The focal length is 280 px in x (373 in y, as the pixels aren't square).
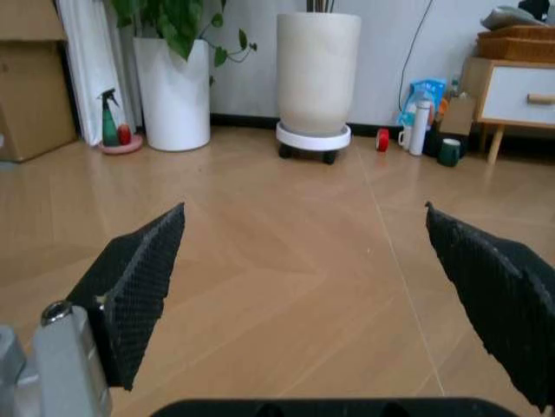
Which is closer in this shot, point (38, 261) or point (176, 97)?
point (38, 261)

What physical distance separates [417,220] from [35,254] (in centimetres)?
121.2

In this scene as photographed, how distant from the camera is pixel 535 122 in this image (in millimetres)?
1363

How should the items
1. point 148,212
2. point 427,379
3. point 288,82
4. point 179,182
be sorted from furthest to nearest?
point 288,82 → point 179,182 → point 148,212 → point 427,379

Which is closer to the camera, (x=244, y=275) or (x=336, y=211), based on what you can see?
(x=244, y=275)

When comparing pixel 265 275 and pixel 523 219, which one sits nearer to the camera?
pixel 265 275

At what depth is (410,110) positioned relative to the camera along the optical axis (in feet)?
5.310

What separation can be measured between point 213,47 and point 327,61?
2.858ft

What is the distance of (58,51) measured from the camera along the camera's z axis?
1461mm

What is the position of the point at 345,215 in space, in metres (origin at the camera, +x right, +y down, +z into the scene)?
(0.258, 0.012, 1.022)

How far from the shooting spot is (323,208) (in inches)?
41.66

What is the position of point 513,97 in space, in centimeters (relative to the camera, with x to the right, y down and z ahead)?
(116.4, -41.1, 135.3)

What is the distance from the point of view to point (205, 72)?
1.516 metres

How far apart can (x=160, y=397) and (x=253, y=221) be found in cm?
53.6

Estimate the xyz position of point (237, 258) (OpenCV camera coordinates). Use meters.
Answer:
(-0.107, 0.103, 0.810)

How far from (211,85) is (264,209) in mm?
1145

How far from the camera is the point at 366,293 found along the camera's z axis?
0.717 metres

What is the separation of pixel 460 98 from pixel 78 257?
5.626 ft

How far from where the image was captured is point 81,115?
1528 mm

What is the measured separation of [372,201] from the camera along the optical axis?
1121 mm

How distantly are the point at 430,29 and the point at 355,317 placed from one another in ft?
5.020

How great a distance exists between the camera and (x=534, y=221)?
1.029 metres

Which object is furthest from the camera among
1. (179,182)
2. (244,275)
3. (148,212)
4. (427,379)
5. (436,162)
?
(436,162)
